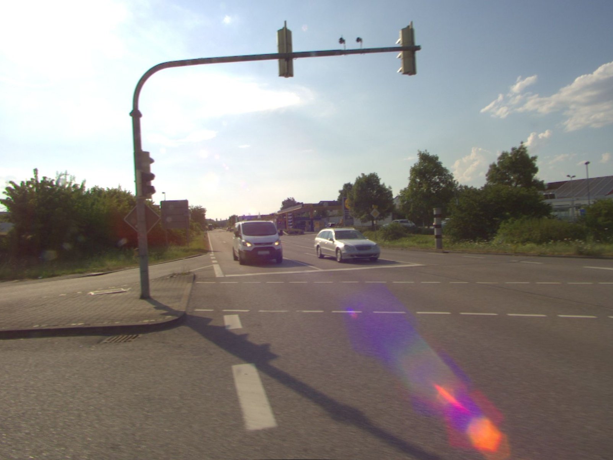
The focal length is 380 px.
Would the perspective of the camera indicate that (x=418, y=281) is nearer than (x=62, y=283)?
Yes

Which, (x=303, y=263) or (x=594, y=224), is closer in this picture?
(x=303, y=263)

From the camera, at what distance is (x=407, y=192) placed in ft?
146

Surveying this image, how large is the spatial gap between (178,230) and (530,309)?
133ft

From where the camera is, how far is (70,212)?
23.1 m

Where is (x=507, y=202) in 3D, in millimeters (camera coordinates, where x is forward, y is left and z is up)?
(24701, -12915, 1648)

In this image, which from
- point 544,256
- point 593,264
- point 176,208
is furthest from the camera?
point 176,208

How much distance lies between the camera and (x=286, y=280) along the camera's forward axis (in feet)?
37.9

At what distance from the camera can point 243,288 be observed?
994 cm

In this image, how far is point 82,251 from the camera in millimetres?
24550

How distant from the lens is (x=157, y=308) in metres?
7.42

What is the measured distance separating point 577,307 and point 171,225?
107 feet

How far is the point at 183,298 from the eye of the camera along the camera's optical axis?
862cm

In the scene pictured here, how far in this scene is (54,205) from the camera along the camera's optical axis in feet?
72.5

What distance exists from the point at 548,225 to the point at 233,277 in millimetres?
18274

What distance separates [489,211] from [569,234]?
488 cm

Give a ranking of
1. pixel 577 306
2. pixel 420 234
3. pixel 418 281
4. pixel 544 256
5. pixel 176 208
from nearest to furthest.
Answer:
pixel 577 306
pixel 418 281
pixel 544 256
pixel 176 208
pixel 420 234

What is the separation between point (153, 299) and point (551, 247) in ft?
57.5

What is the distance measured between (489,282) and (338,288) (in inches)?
164

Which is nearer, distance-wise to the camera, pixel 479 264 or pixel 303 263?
pixel 479 264

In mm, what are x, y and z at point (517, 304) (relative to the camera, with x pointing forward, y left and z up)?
(7277, -4016, -1374)

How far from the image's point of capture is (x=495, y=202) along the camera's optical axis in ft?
81.5

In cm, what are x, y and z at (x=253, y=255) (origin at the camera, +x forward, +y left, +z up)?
(1632, 233, -109)
